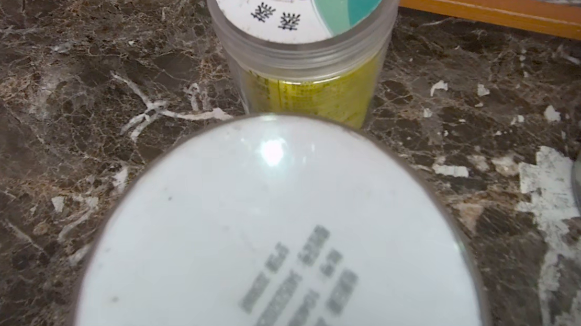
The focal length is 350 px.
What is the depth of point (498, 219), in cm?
17.9
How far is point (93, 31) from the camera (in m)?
0.268
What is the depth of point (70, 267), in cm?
19.4
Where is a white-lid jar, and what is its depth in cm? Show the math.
Location: (272, 283)
Edges: (81, 282), (481, 282)
Apparent size = 481 - 81 = 400 px
Actual size ≈ 7.6 cm
Depth = focal length · actual size / apparent size = 350 · 7.6 / 400 = 6.7 cm
